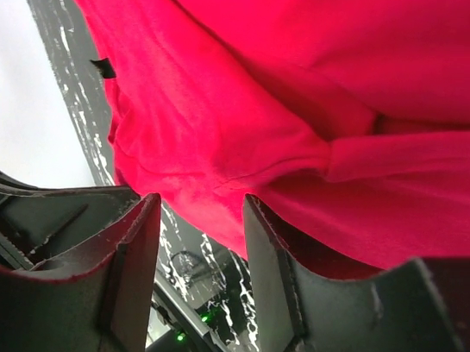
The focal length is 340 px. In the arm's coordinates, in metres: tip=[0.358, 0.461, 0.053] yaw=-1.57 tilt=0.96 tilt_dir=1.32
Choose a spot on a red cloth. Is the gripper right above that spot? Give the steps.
Red cloth: pixel (303, 78)
Where the gripper would land: (224, 189)
Gap right in the picture ≈ 0.020 m
Gap up in the picture ≈ 0.057 m
Picture right, in the arm's axes = (cos(yaw), sin(yaw)) = (cos(-1.57), sin(-1.57)) = (0.001, -1.000)
Picture up, in the arm's axes = (-sin(yaw), cos(yaw)) = (1.000, 0.001)
Move = gap right * picture right + gap up * picture up = 0.020 * (0.001, -1.000) + 0.057 * (1.000, 0.001) = (0.057, -0.020) m
New position = tip + move = (0.358, 0.461) + (0.057, -0.020) = (0.415, 0.441) m
Distance to move = sqrt(0.057^2 + (-0.020)^2) = 0.060 m
Lined up (within 0.02 m)? 0.060 >= 0.02, so no
